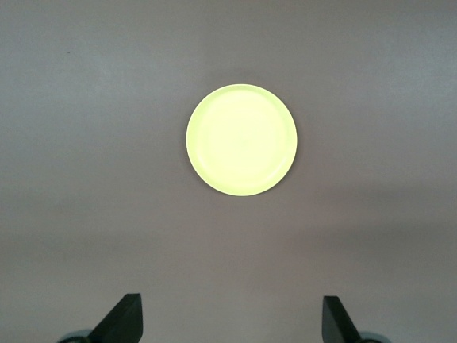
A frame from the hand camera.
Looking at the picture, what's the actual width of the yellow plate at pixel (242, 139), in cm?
18.7 cm.
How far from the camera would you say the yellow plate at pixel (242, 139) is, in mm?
526 mm.
